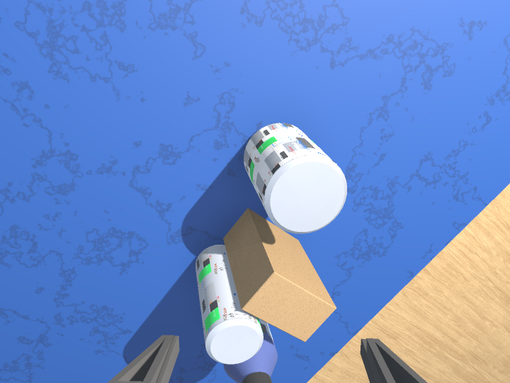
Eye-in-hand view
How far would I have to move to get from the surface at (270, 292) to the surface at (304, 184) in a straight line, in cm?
10.0cm
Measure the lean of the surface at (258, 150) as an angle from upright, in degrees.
0°
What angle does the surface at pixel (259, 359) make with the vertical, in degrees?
30°
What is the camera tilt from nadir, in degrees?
27°
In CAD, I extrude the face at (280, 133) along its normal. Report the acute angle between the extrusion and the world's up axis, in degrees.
90°
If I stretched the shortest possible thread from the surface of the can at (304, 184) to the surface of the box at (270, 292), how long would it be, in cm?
3.1cm
